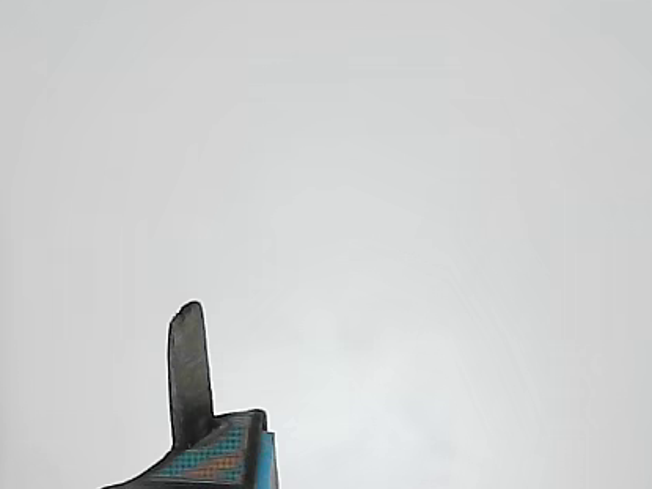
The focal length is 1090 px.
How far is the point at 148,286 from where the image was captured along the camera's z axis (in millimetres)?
306

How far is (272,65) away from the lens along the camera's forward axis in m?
0.34

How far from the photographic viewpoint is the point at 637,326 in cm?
29.4

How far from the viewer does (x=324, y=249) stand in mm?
309

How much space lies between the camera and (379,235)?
0.31 m

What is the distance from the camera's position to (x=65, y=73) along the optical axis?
0.34 m

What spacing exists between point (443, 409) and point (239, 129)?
105 millimetres

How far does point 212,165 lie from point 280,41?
1.91 inches

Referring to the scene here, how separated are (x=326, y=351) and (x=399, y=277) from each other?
30mm

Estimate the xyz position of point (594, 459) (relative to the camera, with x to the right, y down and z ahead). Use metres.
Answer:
(0.072, 0.058, 0.279)

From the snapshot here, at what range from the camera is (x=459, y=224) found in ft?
1.02

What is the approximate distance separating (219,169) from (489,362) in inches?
3.85

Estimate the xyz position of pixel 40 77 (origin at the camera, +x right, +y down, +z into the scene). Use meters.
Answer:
(-0.094, -0.054, 0.339)

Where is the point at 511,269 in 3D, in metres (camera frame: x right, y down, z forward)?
(0.052, 0.007, 0.303)

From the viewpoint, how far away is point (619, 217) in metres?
0.31

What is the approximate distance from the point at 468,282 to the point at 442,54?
7.8 centimetres

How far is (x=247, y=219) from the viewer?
0.31 m
